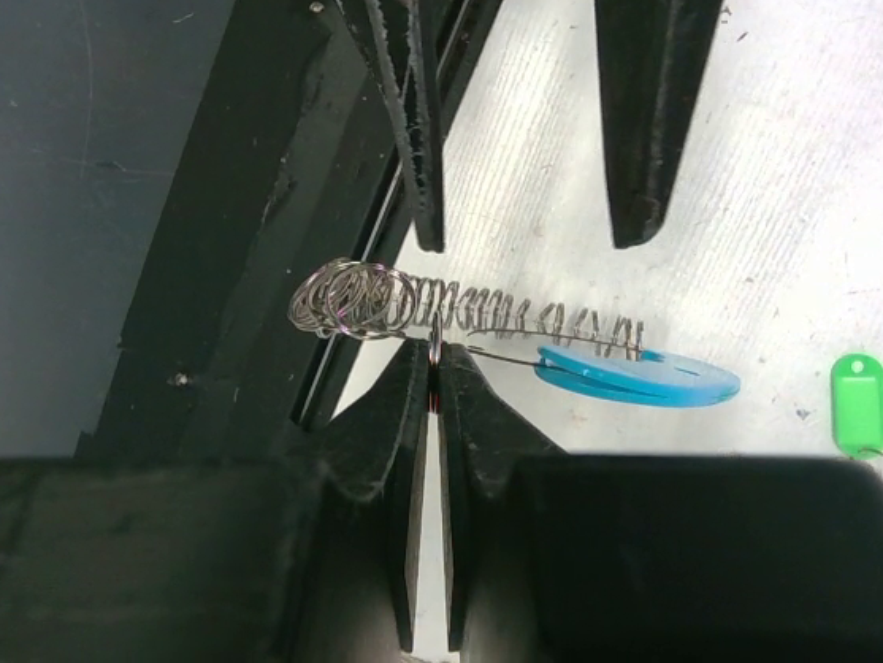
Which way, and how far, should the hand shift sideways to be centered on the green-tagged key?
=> right by 19.8 cm
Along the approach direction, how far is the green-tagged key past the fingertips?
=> 7.1 cm
